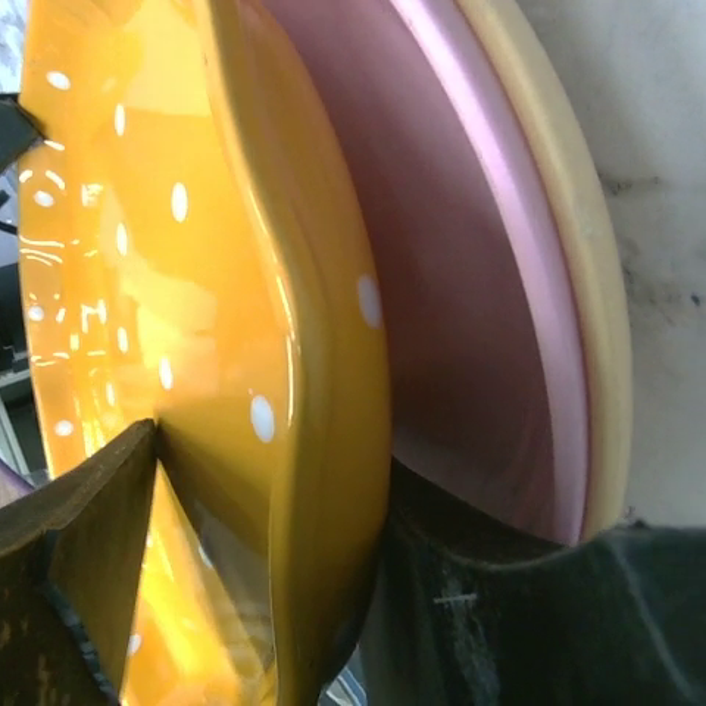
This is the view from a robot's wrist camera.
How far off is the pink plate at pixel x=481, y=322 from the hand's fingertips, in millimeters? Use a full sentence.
Right now, the pink plate at pixel x=481, y=322 is 69 millimeters from the gripper tips.
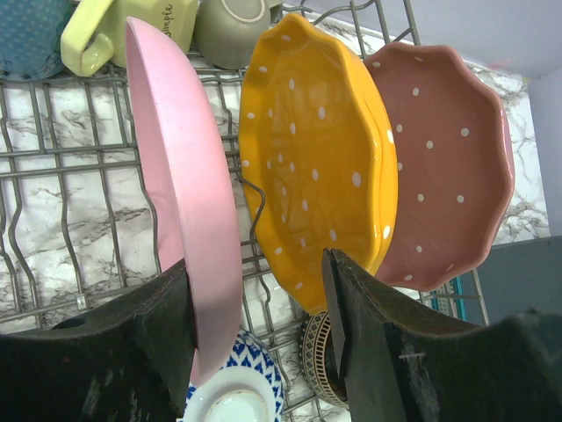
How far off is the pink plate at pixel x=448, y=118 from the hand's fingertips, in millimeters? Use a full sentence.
Right now, the pink plate at pixel x=448, y=118 is 176 millimeters from the gripper tips.
